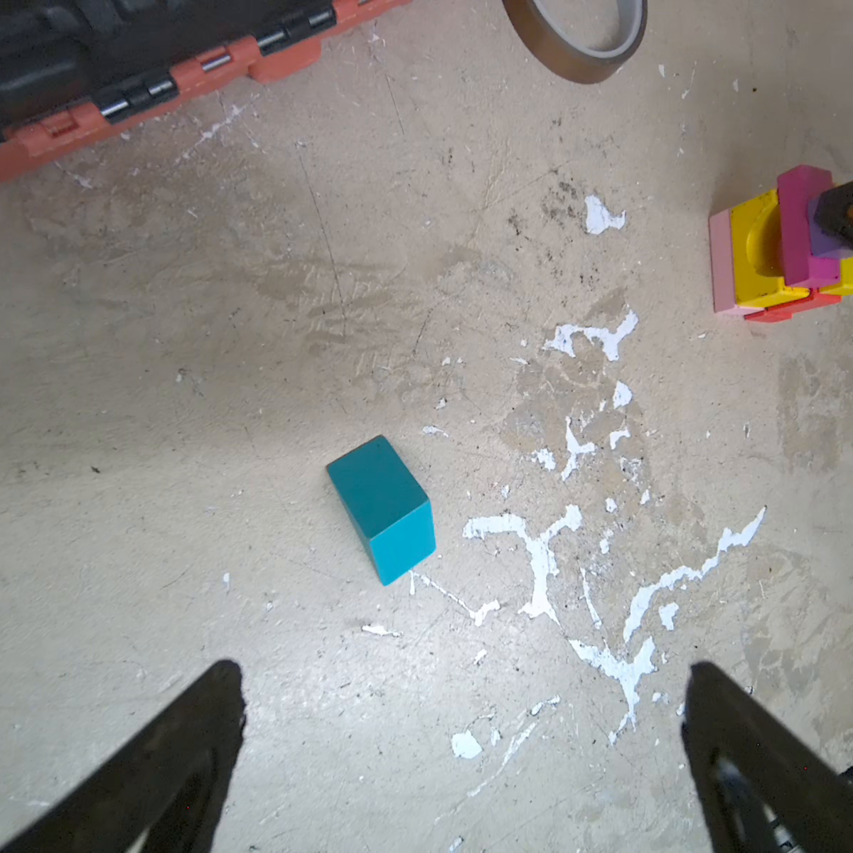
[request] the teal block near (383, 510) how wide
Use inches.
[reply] It's about 1.2in across.
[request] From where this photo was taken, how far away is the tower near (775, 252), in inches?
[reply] Looks like 11.3in.
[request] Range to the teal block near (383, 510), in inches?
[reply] Looks like 7.8in.
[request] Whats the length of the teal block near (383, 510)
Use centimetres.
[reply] around 5.6cm
